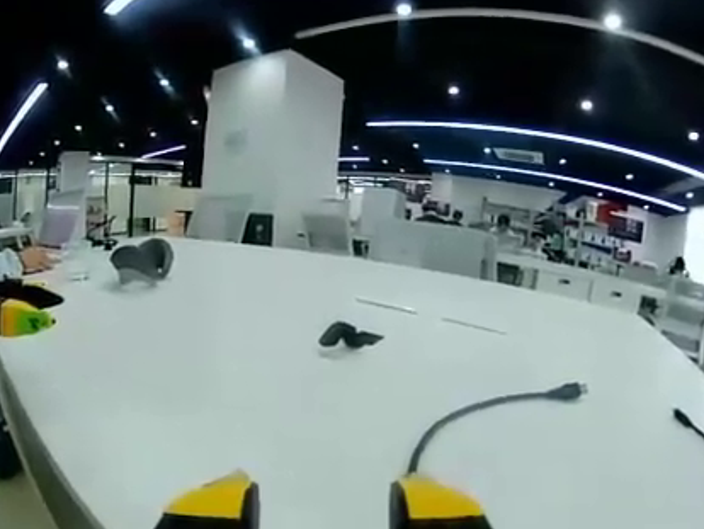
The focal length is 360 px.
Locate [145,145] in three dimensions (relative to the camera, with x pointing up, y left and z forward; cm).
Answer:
(226.6, 361.3, 543.6)

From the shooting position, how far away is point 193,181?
3686mm

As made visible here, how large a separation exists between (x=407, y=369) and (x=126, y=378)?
29.7cm

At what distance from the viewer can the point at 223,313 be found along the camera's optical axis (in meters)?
0.53

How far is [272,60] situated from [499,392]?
11.364 ft

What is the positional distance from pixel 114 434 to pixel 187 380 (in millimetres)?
106

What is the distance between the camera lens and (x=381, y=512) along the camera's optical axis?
0.558 ft

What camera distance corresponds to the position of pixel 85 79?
3.03 m

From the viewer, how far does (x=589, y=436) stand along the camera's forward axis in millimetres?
250

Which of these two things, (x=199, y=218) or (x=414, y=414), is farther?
(x=199, y=218)

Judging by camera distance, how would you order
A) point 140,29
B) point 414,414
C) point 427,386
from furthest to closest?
point 140,29
point 427,386
point 414,414

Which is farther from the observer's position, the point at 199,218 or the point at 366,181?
the point at 366,181

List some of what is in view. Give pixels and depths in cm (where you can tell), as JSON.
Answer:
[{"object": "small black strap", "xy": [347, 334], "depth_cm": 41.9}, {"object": "cable", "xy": [568, 392]}]

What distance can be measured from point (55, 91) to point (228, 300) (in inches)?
192.40

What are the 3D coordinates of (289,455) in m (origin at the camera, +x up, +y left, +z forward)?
(-0.130, 0.041, 0.218)

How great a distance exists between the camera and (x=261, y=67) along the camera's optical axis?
302.2 centimetres

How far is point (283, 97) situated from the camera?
2975 mm

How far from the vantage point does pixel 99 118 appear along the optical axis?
167.84 inches
